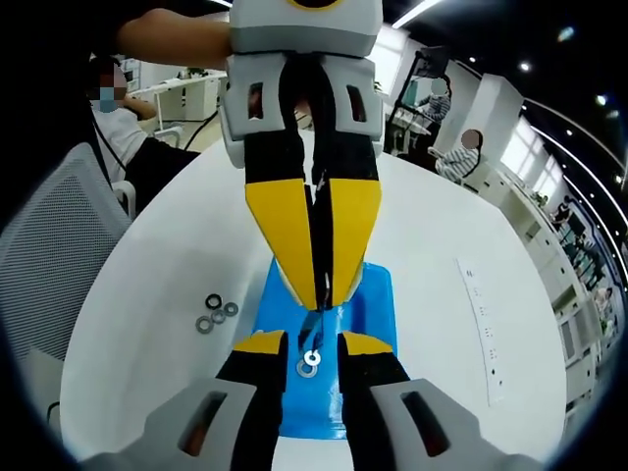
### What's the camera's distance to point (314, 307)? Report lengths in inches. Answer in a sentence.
Seen from the camera, point (314, 307) lies at a depth of 2.8 inches.

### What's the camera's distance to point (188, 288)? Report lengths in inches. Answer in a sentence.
Seen from the camera, point (188, 288) lies at a depth of 7.7 inches.

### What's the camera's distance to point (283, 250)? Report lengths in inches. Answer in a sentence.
Seen from the camera, point (283, 250) lies at a depth of 2.7 inches.

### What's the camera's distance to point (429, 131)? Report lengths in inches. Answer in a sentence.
Seen from the camera, point (429, 131) lies at a depth of 68.6 inches.

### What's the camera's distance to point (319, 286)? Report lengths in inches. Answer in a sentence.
Seen from the camera, point (319, 286) lies at a depth of 2.9 inches.

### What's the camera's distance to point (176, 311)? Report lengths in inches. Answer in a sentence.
Seen from the camera, point (176, 311) lies at a depth of 6.9 inches.

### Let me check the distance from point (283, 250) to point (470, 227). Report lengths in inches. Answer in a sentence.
The direct distance between point (283, 250) and point (470, 227) works out to 23.3 inches.

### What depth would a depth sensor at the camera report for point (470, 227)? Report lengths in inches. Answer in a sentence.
The range from the camera to point (470, 227) is 18.0 inches.

